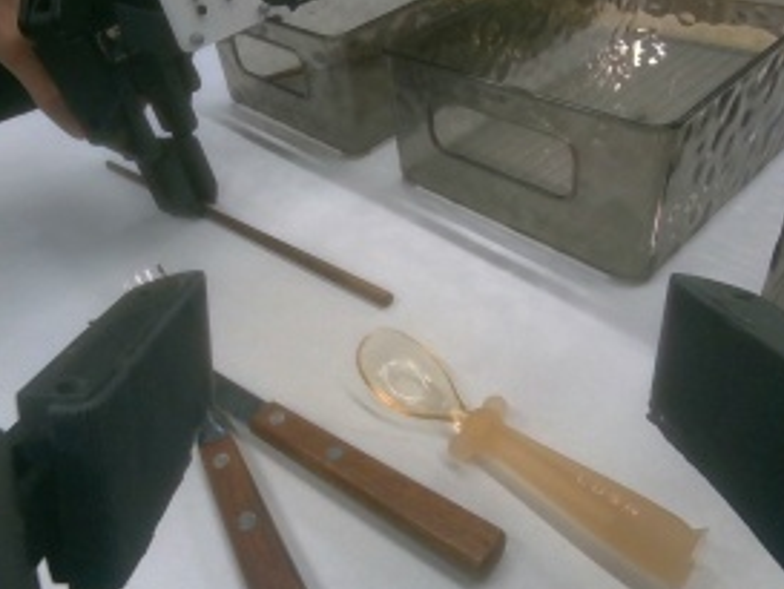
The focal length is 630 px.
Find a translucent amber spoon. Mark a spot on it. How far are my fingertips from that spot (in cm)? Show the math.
Where the fingertips would meet: at (424, 301), depth ≈ 11.2 cm
Translucent amber spoon: at (624, 530), depth ≈ 17.8 cm
Forward = object depth - fingertip depth = 17.8 - 11.2 = 6.6 cm
Right of the fingertips ≈ 6.3 cm
Down from the fingertips ≈ 7.0 cm
Straight-line distance = √(forward² + right² + down²) = √(6.6² + 6.3² + 7.0²) = 11.5 cm
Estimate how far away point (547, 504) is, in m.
0.199
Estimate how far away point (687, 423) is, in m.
0.095
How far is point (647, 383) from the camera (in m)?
0.230
